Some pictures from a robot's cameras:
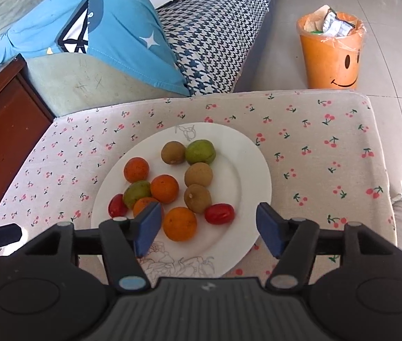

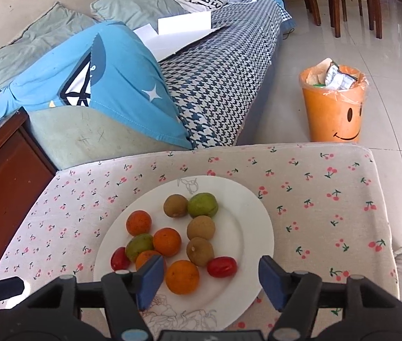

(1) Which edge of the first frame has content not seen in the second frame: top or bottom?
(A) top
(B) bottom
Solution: B
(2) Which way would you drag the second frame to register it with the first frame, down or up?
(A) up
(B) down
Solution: A
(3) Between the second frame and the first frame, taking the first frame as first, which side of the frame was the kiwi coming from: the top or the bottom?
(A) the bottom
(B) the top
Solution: B
